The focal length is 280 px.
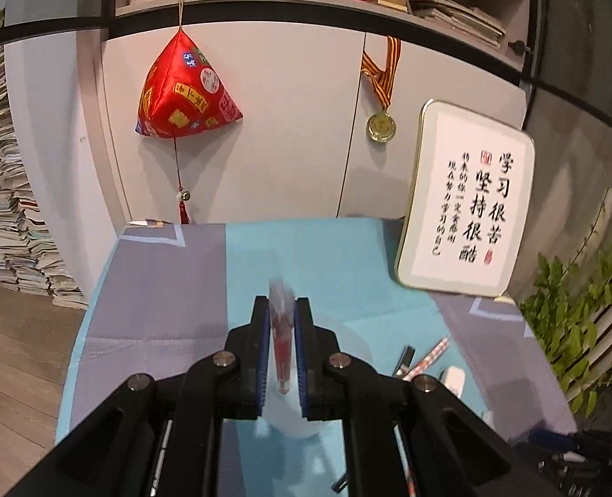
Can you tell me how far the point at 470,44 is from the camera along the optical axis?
435 millimetres

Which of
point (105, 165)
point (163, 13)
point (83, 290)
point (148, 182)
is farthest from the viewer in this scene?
point (83, 290)

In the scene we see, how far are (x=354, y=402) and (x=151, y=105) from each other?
40.4 centimetres

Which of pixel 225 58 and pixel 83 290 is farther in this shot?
pixel 83 290

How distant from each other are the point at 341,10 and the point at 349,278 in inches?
19.54

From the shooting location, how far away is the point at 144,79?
1.279 ft

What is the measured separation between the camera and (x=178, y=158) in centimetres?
52.0

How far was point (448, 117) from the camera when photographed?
0.929ft

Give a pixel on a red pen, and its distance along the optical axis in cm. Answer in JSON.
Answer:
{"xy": [283, 339], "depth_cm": 11.7}

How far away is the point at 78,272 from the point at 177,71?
636 millimetres

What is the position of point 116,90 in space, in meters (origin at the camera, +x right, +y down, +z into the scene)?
(-0.373, -0.313, 0.387)

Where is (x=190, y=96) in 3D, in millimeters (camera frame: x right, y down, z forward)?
(-167, -223, 338)

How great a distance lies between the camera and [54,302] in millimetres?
735

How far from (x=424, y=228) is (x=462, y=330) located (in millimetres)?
138

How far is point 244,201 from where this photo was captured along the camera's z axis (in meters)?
0.62

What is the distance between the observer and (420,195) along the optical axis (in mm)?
313

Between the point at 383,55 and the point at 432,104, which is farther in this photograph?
the point at 383,55

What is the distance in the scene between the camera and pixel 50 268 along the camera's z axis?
656mm

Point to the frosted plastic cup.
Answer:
[298, 420]
